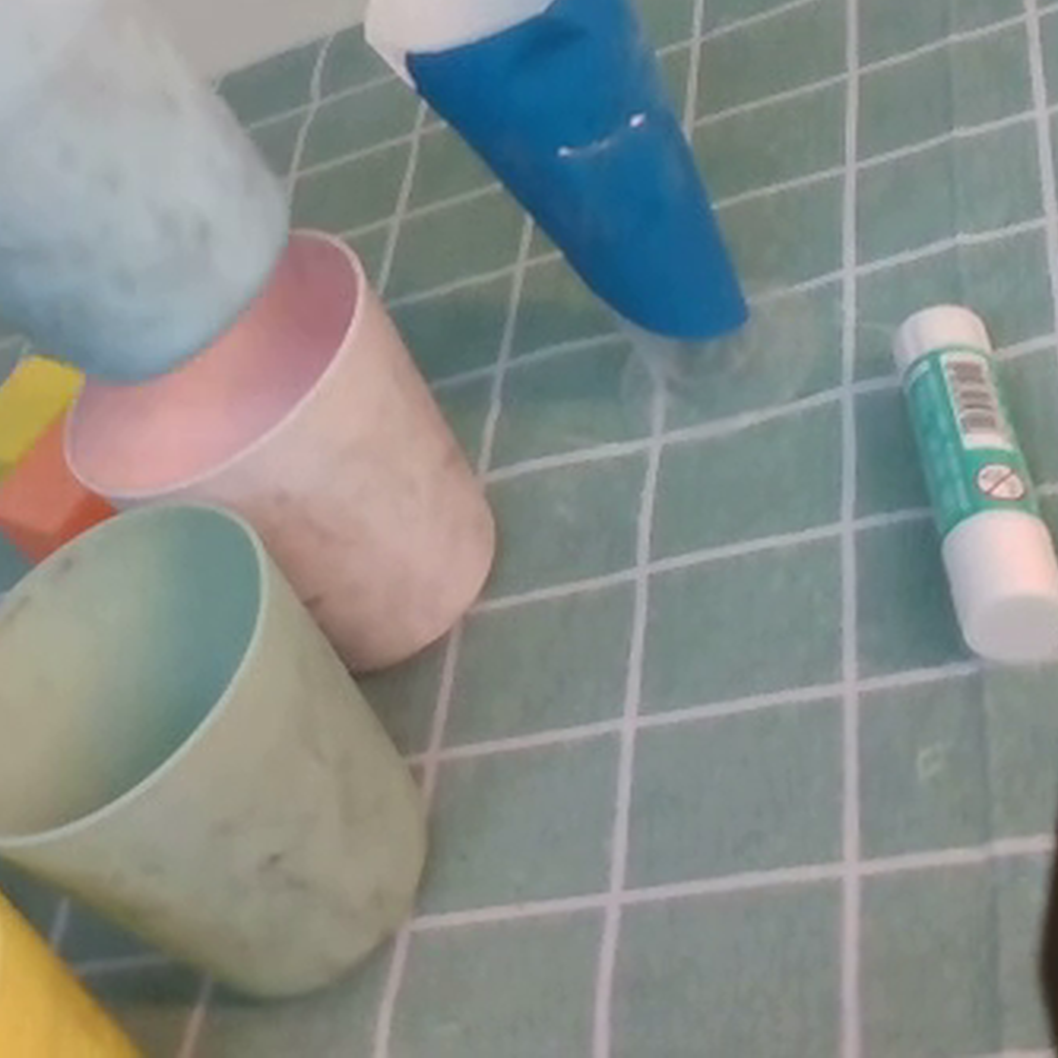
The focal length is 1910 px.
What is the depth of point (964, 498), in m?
0.379
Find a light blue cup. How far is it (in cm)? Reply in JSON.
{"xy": [49, 156], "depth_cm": 35.4}
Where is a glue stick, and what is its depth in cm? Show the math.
Location: (1005, 584)
Edge pixels: (929, 498), (1026, 470)
Span in the image = sqrt((1026 - 929)^2 + (498 - 470)^2) = 101 px
Actual span ≈ 1.9 cm
Depth = focal length * actual span / span in the image = 1910 * 1.9 / 101 = 35.9 cm
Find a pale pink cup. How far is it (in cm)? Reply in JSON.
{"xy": [302, 426], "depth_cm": 39.9}
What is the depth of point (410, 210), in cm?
58.2
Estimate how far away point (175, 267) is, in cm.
38.4
